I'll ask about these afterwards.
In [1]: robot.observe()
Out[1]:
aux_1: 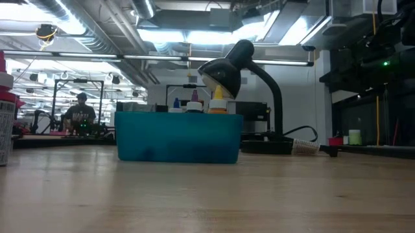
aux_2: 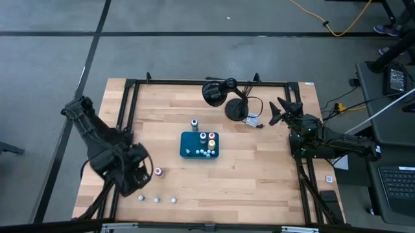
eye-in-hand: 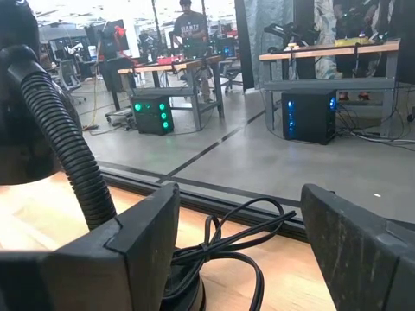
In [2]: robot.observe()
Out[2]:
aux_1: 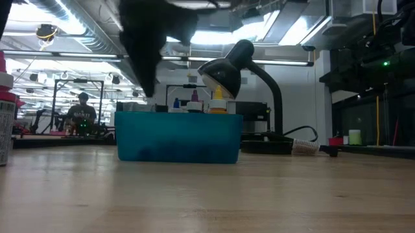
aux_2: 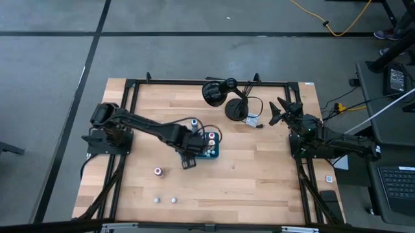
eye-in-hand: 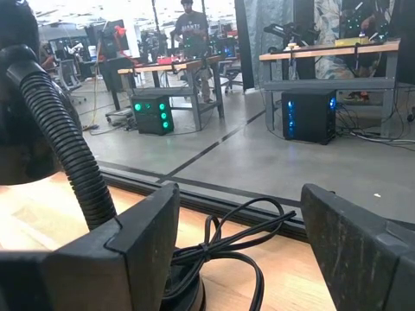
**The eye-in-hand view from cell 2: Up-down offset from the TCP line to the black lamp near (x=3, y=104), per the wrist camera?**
1.7 centimeters up

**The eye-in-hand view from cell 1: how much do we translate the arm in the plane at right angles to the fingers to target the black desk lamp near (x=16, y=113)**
17.5 centimeters left / 0.9 centimeters up

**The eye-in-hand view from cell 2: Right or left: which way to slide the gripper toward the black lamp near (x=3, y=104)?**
left

